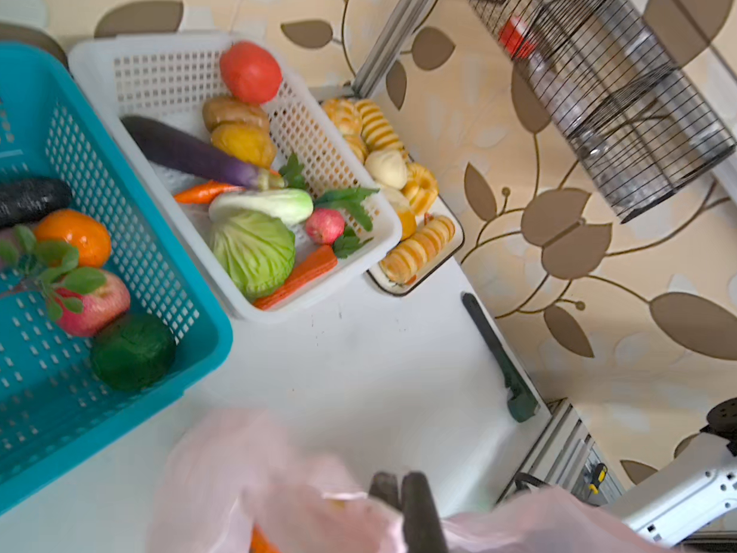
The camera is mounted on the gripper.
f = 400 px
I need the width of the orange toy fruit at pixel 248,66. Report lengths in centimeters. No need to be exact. 7 cm
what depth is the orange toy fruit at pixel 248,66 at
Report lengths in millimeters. 524 mm
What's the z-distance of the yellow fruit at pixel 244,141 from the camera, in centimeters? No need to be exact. 53 cm
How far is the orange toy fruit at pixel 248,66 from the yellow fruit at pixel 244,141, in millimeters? 91 mm
